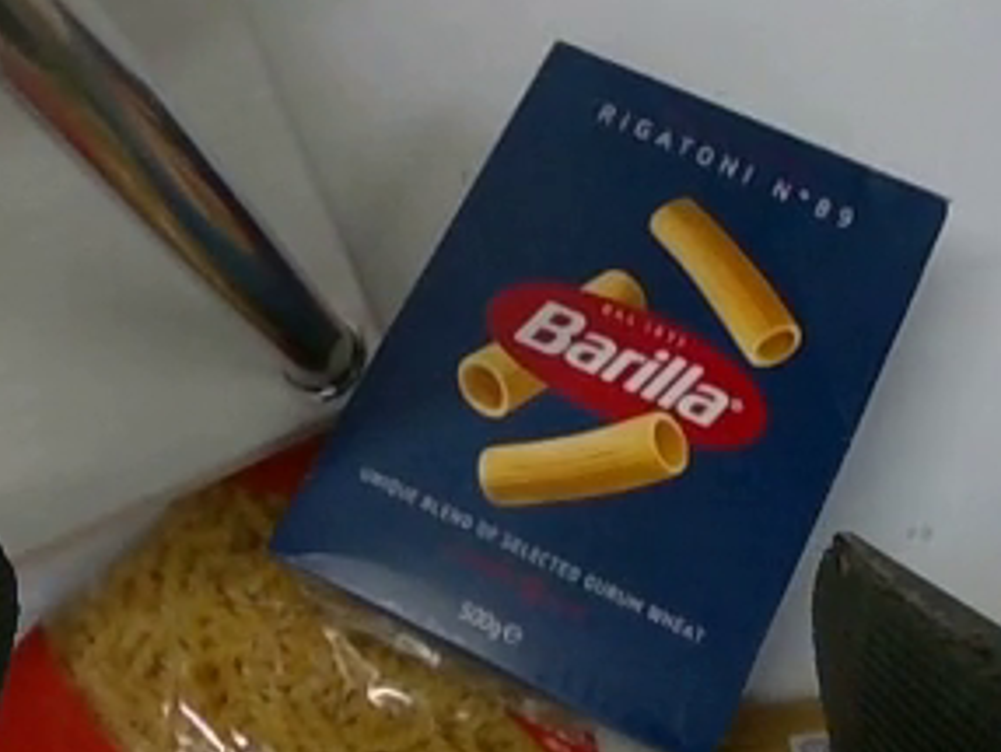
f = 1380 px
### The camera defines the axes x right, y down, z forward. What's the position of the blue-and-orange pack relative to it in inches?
1.5, 0.6, 15.7

